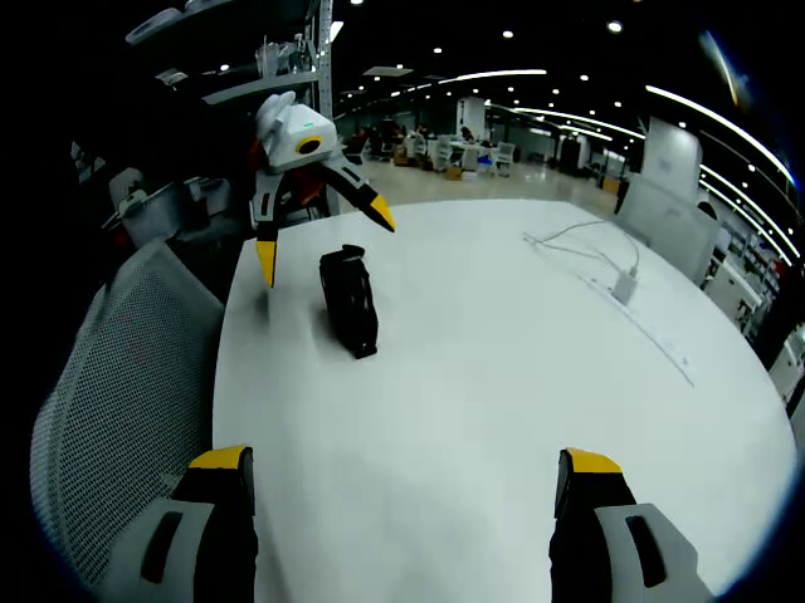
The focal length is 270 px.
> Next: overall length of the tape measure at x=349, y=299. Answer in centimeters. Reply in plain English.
It comes to about 11.7 centimeters.
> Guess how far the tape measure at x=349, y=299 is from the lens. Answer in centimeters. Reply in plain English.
Roughly 25.4 centimeters.
